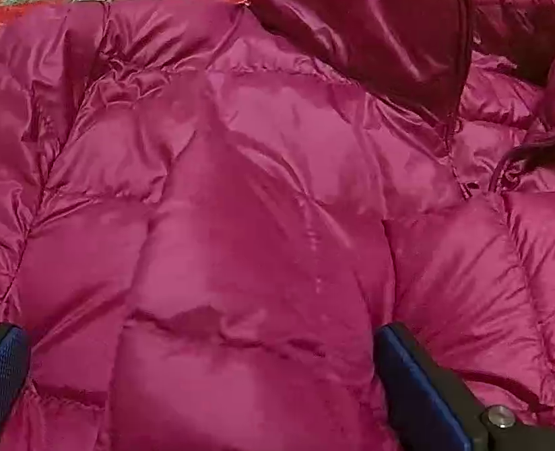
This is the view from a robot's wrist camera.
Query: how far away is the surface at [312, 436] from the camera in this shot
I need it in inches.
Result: 2.9 in
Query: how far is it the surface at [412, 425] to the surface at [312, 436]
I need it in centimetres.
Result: 2.7 cm
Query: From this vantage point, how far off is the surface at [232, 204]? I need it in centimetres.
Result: 10.3 cm
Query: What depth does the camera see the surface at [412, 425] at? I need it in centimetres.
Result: 8.6 cm
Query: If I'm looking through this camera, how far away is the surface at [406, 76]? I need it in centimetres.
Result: 14.6 cm
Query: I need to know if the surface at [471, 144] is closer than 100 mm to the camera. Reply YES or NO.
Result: NO
